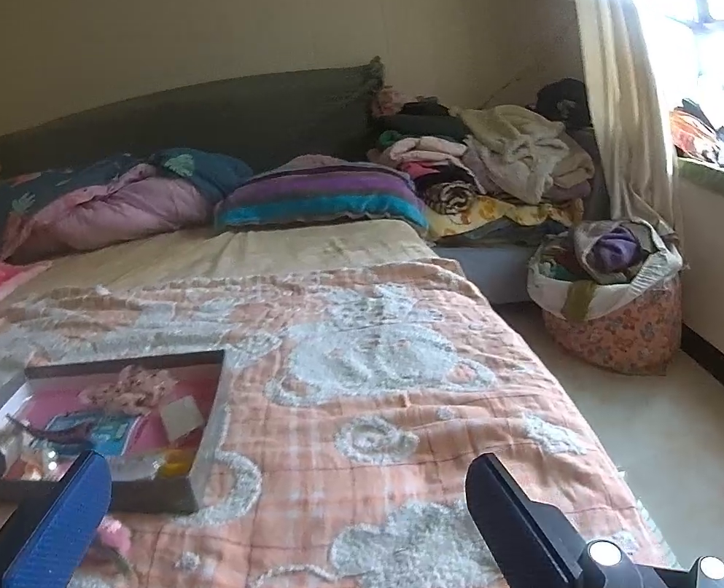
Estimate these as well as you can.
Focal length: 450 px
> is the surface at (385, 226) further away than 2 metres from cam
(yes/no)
No
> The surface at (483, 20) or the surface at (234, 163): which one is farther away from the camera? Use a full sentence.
Of the pair the surface at (483, 20) and the surface at (234, 163), the one farther out is the surface at (483, 20).
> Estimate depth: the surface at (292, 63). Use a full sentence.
From the viewpoint of this photo, the surface at (292, 63) is 2.11 metres away.
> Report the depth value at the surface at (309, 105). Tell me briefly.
The surface at (309, 105) sits 2.04 metres from the camera.
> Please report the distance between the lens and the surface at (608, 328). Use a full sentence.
The photo places the surface at (608, 328) at a depth of 1.29 metres.
